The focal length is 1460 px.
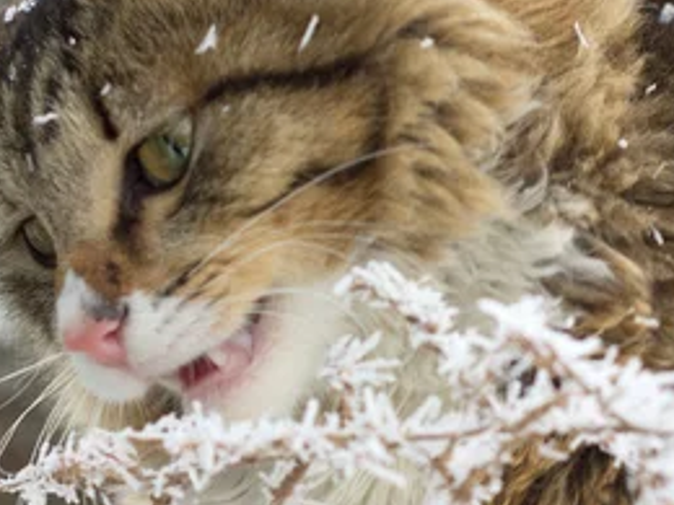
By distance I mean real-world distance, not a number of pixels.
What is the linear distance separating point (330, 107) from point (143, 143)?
19 cm

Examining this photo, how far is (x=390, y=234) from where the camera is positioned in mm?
1372

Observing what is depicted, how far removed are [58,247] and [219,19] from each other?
292 mm

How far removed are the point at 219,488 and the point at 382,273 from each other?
0.62 metres

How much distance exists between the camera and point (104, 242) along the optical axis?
55.6 inches

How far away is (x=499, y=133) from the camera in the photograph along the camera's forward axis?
4.58 feet

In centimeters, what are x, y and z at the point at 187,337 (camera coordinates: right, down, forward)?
(-14, 8, 135)

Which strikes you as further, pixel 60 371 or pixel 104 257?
pixel 60 371

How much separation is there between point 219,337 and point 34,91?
38 centimetres

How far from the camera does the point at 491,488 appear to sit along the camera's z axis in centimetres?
91

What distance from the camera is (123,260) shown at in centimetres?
139

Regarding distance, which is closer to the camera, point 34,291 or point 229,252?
point 229,252

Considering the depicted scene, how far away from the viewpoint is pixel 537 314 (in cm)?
89

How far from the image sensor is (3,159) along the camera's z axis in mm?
1630

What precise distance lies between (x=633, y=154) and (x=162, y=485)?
0.63 m

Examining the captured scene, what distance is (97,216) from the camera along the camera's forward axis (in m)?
1.44

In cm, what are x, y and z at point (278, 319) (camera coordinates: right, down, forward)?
(-6, 6, 139)

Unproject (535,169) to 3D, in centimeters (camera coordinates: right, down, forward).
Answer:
(19, -8, 141)

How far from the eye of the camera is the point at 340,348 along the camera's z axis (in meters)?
1.11

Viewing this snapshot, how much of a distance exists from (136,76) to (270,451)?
671mm
